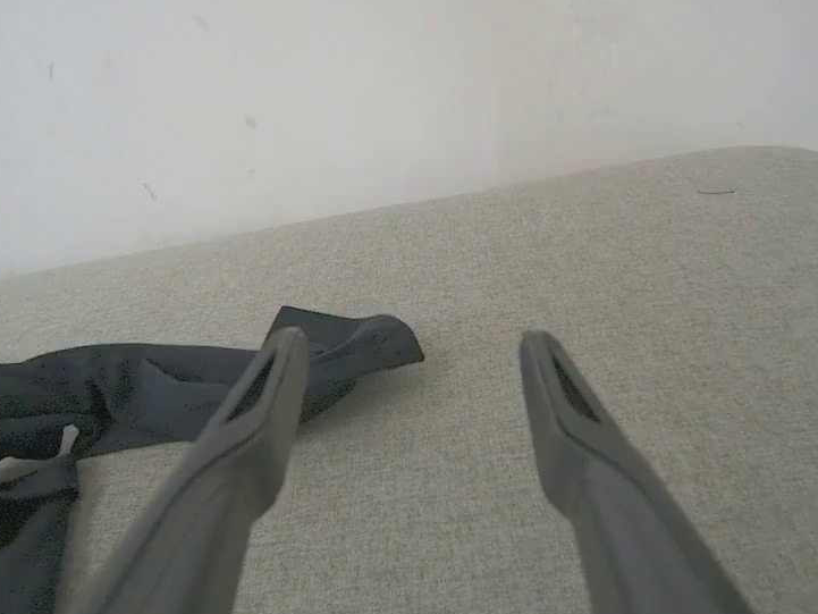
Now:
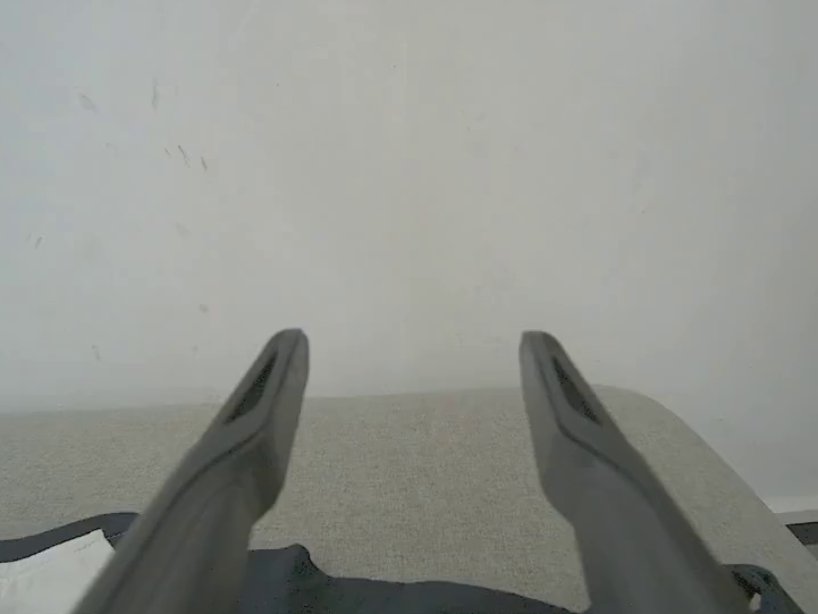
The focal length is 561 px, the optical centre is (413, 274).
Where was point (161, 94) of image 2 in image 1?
out of view
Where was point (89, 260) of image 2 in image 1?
[111, 84]
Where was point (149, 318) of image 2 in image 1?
[194, 144]
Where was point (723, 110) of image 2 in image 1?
out of view
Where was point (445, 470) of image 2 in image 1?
[568, 261]
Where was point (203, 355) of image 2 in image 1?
[264, 180]
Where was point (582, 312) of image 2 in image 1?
[718, 61]
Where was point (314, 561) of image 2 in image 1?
[419, 378]
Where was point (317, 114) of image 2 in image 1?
out of view
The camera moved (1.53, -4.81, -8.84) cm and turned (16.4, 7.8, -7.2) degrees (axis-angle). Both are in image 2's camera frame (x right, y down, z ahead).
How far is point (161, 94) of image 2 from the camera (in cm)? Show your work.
Same point in image 1: out of view, so can't triangulate
Depth by eye ≈ 49.6 cm
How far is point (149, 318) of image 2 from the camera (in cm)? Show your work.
Same point in image 1: (194, 144)
Lens distortion: small
Without the rotation = (194, 144) rotated by (-16.4, -7.8, 7.2) degrees = (118, 272)
Parallax in y = 272 - 318 = -46 px
Pixels from centre = 272 - 274 = -2 px
Depth = (focal length · move down - pixels from centre · move ahead) / parallax = (561 · (-4.81) - (-2) · (-8.84)) / (-46) = (-2698.41 - 17.68) / (-46) = -2716.09 / (-46) = 59.0 cm
